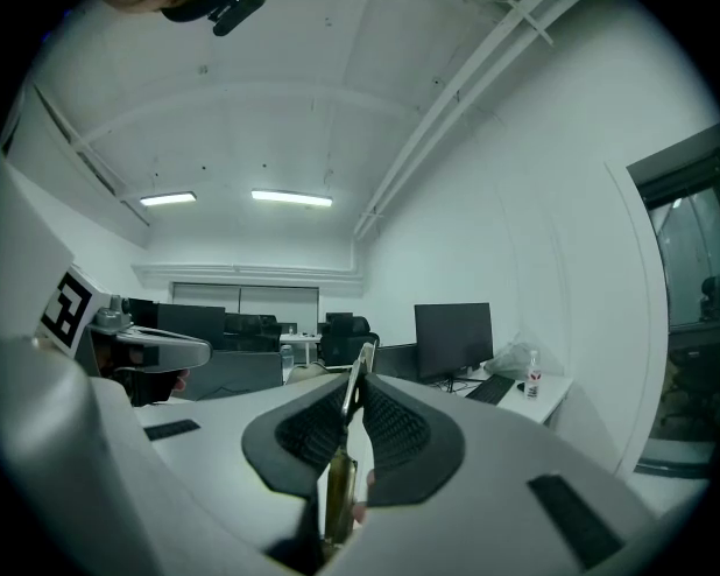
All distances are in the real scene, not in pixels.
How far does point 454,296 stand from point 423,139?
5.669ft

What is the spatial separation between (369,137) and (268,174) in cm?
171.0

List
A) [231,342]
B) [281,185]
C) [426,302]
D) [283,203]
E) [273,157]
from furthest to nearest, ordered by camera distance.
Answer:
[283,203]
[281,185]
[273,157]
[426,302]
[231,342]

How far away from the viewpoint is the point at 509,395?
603mm

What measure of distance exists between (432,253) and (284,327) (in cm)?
299.2

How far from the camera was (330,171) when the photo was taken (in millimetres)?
2502

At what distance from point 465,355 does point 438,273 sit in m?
1.098

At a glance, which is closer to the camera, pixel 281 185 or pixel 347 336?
pixel 347 336

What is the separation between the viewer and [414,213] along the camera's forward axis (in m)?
2.214

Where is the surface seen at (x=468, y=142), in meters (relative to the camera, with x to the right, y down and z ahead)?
(1.052, -1.416, 1.243)

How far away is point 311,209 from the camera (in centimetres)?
331.6

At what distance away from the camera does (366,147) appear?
2.087 metres

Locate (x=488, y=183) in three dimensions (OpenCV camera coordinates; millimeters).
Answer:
(1066, -870, 1131)

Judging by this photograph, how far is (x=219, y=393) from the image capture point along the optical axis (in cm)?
59.3

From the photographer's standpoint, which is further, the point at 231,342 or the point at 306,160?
the point at 306,160

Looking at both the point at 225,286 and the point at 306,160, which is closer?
the point at 306,160

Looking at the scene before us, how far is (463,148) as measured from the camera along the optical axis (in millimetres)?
1323

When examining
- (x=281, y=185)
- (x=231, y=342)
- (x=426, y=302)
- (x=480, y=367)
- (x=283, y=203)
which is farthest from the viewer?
(x=283, y=203)

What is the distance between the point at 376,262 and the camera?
337.6cm

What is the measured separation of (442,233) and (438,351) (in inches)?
54.03

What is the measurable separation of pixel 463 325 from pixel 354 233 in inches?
121.08

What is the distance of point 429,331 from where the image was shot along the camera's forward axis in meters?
0.800

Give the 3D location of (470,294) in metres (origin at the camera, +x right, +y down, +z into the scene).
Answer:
(0.961, 0.056, 1.380)
